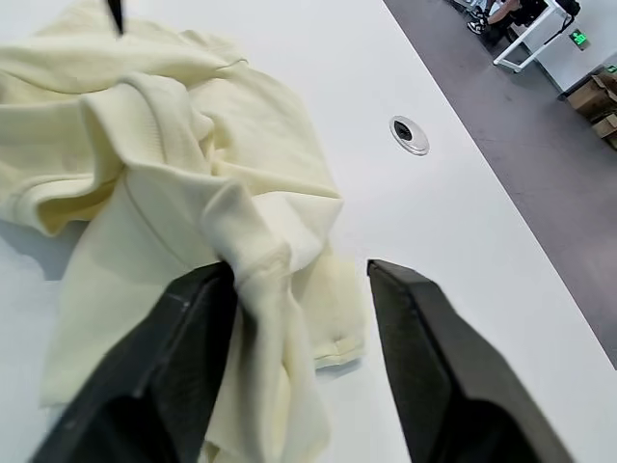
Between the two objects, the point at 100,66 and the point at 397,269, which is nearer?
the point at 397,269

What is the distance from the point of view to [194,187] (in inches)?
3.37

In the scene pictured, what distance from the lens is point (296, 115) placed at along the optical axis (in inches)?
9.17

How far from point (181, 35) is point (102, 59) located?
2.82 inches

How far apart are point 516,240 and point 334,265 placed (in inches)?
10.84

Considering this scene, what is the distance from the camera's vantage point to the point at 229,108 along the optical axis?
0.675 ft

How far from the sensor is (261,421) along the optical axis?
79 mm

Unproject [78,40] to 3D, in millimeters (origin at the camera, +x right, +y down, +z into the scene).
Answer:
(-142, -129, 179)

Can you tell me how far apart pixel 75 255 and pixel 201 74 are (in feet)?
0.50

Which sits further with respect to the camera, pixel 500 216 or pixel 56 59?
pixel 500 216

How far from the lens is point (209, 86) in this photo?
0.696 feet

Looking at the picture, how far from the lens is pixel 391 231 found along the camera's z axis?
0.27 meters

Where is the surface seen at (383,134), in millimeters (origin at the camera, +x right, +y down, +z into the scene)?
(85, -128, 329)

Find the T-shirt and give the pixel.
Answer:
[241,232]

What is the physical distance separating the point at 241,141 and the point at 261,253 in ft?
0.45

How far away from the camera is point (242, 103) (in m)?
0.21

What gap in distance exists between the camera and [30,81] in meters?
0.16

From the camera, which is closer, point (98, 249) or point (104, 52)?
point (98, 249)
